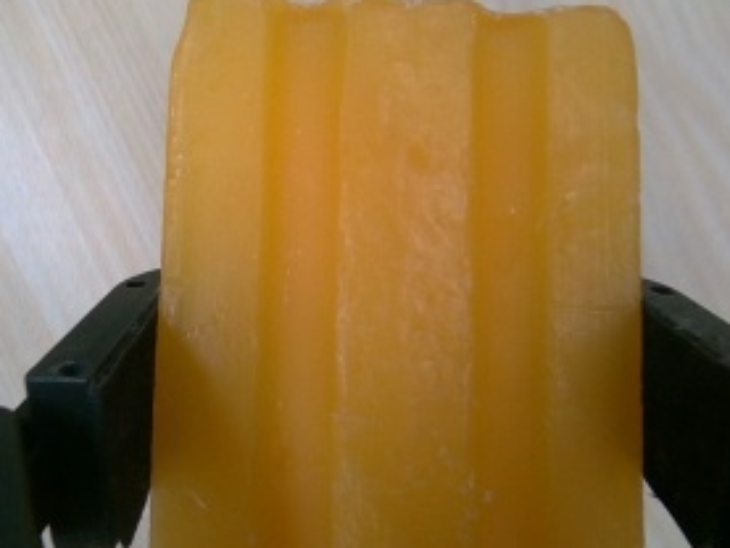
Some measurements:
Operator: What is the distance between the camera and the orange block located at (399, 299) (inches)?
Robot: 2.9
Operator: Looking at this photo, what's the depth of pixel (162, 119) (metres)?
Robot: 0.154
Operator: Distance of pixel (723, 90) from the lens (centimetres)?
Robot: 17.4
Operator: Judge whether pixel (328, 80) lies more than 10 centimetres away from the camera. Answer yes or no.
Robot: No.
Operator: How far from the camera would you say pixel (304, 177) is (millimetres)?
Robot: 76
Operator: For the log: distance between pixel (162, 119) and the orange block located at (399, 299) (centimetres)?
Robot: 11.0
